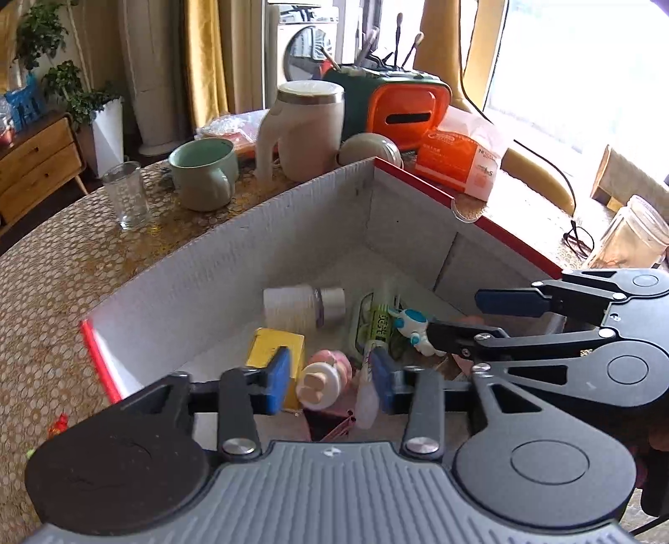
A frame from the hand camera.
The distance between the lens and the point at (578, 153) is 1414 mm.
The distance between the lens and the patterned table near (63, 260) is 309 mm.
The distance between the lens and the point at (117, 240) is 337 mm.
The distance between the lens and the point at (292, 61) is 1501 mm.
